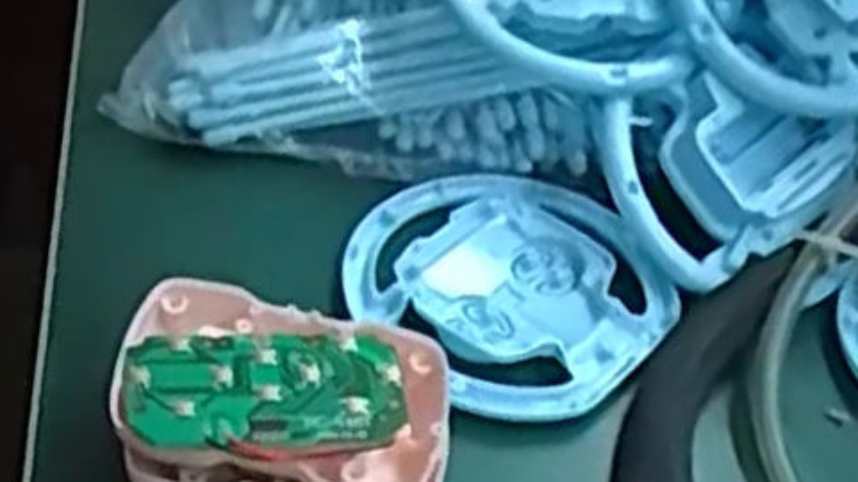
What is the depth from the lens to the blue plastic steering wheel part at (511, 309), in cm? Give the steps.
Edge pixels: (393, 193), (616, 389)
Real size parallel to the image plane ≈ 9.6 cm
Size in the image = √((616 − 393)² + (389 − 193)²) = 297 px
Focal length ≈ 1370 px
Distance from the camera = focal length × real size ÷ size in the image = 1370 × 9.6 ÷ 297 = 44.3 cm
